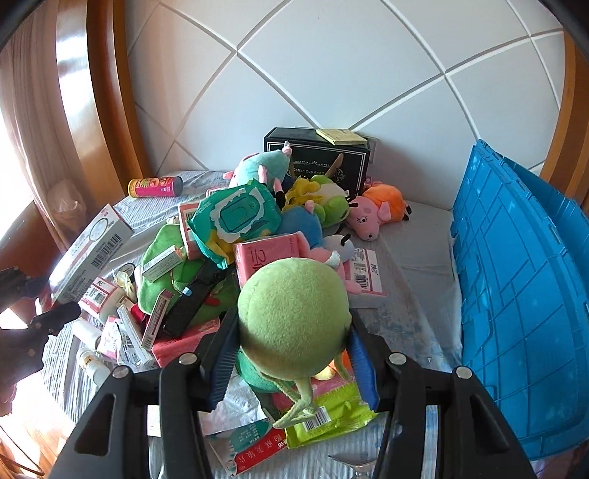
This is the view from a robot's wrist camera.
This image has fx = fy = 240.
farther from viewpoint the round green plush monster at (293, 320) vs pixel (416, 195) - pixel (416, 195)
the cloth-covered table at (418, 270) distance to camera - 19.8 in
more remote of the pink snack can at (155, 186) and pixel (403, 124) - the pink snack can at (155, 186)
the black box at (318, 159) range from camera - 23.7 in
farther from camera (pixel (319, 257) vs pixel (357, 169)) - pixel (357, 169)
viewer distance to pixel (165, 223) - 23.1 in
